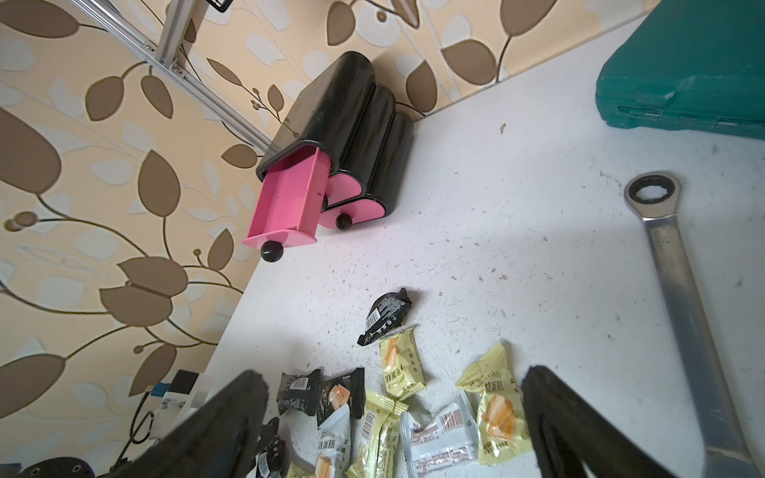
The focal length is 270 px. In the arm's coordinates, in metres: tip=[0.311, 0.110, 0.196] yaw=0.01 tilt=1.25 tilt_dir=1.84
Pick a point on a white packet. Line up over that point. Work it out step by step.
White packet: pixel (333, 459)
Spot straight below the gripper: (537, 436)
Offset right in the image ≈ -0.203 m
Offset up in the image ≈ -0.010 m
Image right, in the arm's axes = (cos(yaw), sin(yaw)) = (cos(0.01), sin(0.01)) = (1.000, 0.010)
Image up, in the arm's axes = (-sin(yaw), cos(yaw)) = (-0.010, 1.000)
Move = offset right * image right + offset up * image up = -0.203 * (1.000, 0.010) + (-0.010) * (-0.010, 1.000) = (-0.203, -0.012) m
Goal = tip + move = (0.311, 0.110) + (-0.203, -0.012) = (0.108, 0.098) m
Length of the move = sqrt((-0.203)^2 + (-0.012)^2) = 0.203 m
Lined up already (within 0.02 m)? 0.203 >= 0.02, so no
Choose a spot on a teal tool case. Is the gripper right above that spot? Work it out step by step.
Teal tool case: pixel (683, 77)
Spot straight below the gripper: (537, 436)
Offset right in the image ≈ 0.194 m
Offset up in the image ≈ 0.204 m
Image right, in the arm's axes = (cos(yaw), sin(yaw)) = (cos(0.01), sin(0.01)) = (1.000, 0.010)
Image up, in the arm's axes = (-sin(yaw), cos(yaw)) = (-0.010, 1.000)
Move = offset right * image right + offset up * image up = 0.194 * (1.000, 0.010) + 0.204 * (-0.010, 1.000) = (0.192, 0.206) m
Goal = tip + move = (0.311, 0.110) + (0.192, 0.206) = (0.503, 0.316) m
Length of the move = sqrt(0.192^2 + 0.206^2) = 0.282 m
Lined up (within 0.02 m)? 0.282 >= 0.02, so no
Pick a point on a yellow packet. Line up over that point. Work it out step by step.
Yellow packet: pixel (402, 365)
Spot straight below the gripper: (537, 436)
Offset right in the image ≈ -0.114 m
Offset up in the image ≈ 0.064 m
Image right, in the arm's axes = (cos(yaw), sin(yaw)) = (cos(0.01), sin(0.01)) = (1.000, 0.010)
Image up, in the arm's axes = (-sin(yaw), cos(yaw)) = (-0.010, 1.000)
Move = offset right * image right + offset up * image up = -0.114 * (1.000, 0.010) + 0.064 * (-0.010, 1.000) = (-0.115, 0.063) m
Goal = tip + move = (0.311, 0.110) + (-0.115, 0.063) = (0.196, 0.173) m
Length of the move = sqrt((-0.115)^2 + 0.063^2) = 0.131 m
Lined up already (within 0.02 m)? 0.131 >= 0.02, so no
